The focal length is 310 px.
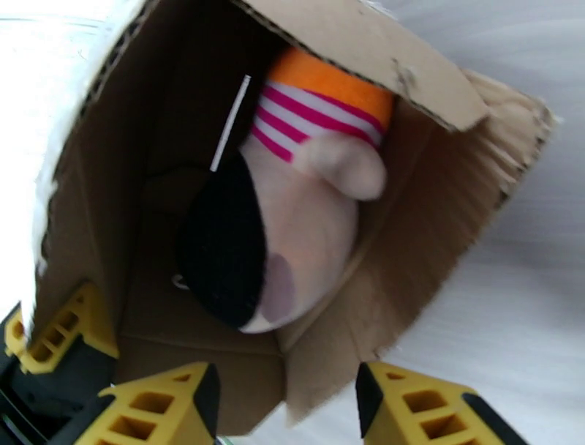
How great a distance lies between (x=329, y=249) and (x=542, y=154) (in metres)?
0.131

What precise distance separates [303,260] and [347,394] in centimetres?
14.1

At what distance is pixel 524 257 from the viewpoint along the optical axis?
0.123 metres

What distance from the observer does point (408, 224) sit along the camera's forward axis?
5.18 inches

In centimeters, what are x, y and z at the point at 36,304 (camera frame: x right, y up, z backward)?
(-10.1, -3.2, -8.6)

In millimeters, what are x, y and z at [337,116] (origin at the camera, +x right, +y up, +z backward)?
(20, 46, -123)

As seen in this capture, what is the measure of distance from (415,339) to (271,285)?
0.105 metres

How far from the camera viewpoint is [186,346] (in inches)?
7.79

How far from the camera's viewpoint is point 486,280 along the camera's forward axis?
0.140 meters

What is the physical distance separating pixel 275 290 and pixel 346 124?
7.8 centimetres

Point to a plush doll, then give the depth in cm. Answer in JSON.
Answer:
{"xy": [292, 241], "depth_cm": 13.3}

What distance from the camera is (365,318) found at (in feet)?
0.483

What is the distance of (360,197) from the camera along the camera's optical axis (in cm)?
12.9

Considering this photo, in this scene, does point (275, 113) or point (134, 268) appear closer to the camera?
point (275, 113)

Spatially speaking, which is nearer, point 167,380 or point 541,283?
point 167,380

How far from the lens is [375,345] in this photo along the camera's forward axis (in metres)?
0.135

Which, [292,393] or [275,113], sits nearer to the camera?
[275,113]

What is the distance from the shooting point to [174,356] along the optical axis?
7.49 inches
